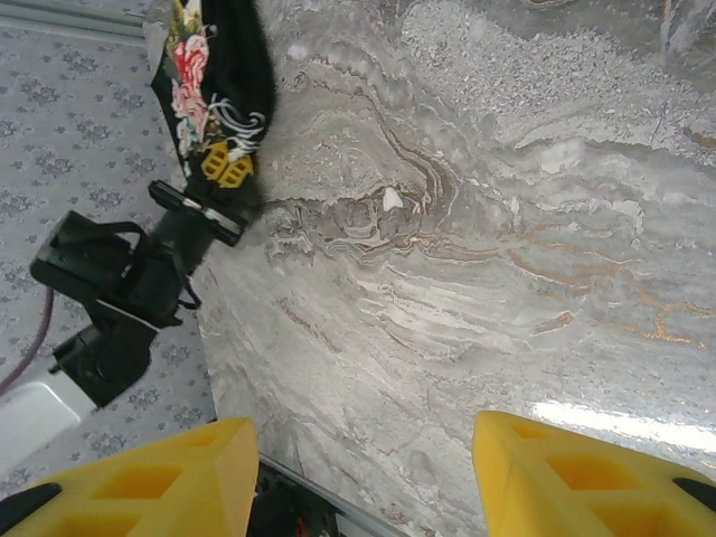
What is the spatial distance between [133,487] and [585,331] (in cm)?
22.7

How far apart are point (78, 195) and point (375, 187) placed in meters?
0.600

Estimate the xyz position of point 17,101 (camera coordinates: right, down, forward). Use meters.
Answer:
(-0.531, -0.260, 0.671)

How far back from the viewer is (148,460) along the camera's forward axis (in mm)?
71

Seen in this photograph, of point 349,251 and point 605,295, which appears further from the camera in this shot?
point 349,251

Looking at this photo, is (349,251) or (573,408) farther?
(349,251)

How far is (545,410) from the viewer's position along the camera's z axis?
25.9cm

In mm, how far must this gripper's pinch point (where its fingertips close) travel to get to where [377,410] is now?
311

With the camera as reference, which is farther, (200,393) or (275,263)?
(200,393)

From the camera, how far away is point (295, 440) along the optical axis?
529 mm

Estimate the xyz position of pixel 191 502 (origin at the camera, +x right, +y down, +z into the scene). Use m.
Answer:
(-0.024, 0.033, 0.061)

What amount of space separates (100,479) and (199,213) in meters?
0.401

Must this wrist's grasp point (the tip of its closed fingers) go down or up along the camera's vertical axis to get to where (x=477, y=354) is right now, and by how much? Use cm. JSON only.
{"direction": "down", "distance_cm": 2.2}

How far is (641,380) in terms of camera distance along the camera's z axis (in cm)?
21.5

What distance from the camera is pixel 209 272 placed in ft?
2.178

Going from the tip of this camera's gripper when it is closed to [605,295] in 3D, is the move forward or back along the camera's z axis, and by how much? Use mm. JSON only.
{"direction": "forward", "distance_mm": 129}

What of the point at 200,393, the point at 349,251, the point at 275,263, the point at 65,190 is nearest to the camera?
the point at 349,251

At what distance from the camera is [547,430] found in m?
0.079

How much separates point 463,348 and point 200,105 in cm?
36.2

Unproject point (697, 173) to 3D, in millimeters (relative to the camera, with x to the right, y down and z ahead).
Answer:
(145, -41, 185)

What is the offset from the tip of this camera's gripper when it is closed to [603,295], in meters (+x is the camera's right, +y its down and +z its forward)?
(0.124, -0.022, 0.130)

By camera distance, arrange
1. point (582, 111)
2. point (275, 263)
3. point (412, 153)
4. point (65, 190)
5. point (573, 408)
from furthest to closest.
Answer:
point (65, 190) > point (275, 263) > point (412, 153) > point (573, 408) > point (582, 111)

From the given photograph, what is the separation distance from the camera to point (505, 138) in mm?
252

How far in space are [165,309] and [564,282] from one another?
1.155 feet

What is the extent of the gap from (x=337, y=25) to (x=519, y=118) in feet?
0.617

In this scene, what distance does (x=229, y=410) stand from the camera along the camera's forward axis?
702mm

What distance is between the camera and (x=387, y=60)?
31.3 cm
